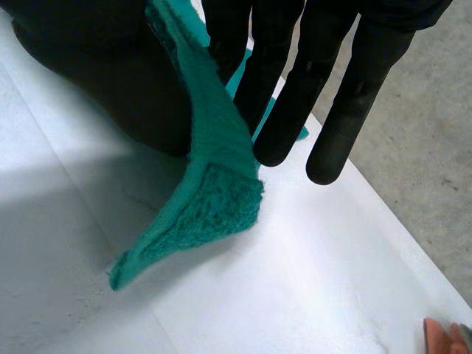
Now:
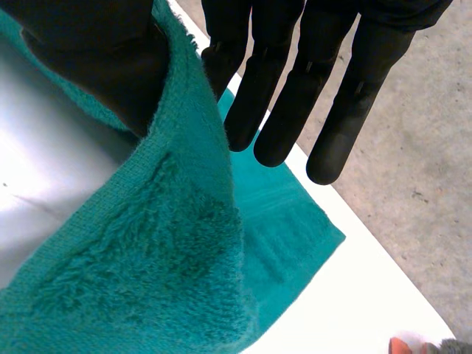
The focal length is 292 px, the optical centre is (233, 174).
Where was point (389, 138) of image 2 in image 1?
[420, 126]
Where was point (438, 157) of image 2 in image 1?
[471, 145]
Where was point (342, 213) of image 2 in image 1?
[372, 199]
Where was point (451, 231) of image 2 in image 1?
out of view
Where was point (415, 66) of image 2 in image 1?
[453, 53]
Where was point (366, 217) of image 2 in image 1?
[393, 203]
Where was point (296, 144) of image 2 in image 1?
hidden
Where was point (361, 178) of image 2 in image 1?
[390, 164]
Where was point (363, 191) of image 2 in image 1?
[392, 177]
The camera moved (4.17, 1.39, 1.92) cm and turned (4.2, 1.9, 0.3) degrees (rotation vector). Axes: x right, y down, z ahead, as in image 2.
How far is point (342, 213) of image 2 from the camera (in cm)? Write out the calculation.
Same point in image 1: (372, 199)
Lens distortion: small
With the camera's turn undone = (372, 199) rotated by (-4.2, -1.9, -0.3) degrees = (362, 219)
Disparity in x = 362 - 342 = 20 px
Pixels from centre = 362 - 233 = 129 px
Depth = (focal length × move right - pixels from centre × move ahead) / disparity = (292 × 4.17 - 129 × 1.92) / 20 = (1217.64 - 247.68) / 20 = 969.96 / 20 = 48.5 cm
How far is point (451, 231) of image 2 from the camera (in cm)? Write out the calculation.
Same point in image 1: out of view, so can't triangulate
Estimated depth ≈ 48.9 cm
